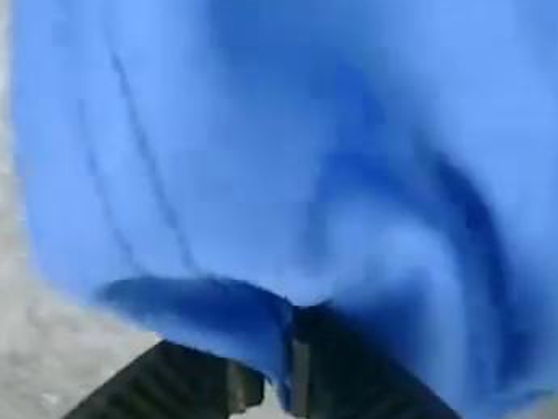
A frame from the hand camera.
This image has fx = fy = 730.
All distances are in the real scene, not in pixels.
The segment joining the point at [241, 369] and the point at [81, 97] has a length of five centimetres.
The vector from the point at [123, 138] to the point at [73, 235] has a length of two centimetres.
The estimated depth of the point at [5, 193] from the camera is fourteen centimetres.
The range from the camera to the point at [81, 97] is twelve centimetres.
The point at [123, 138] appears at a camera distance of twelve centimetres.
From the lens, the point at [73, 235] is about thirteen centimetres away.
Seen from the camera, the point at [532, 10] lies at a depth of eleven centimetres.
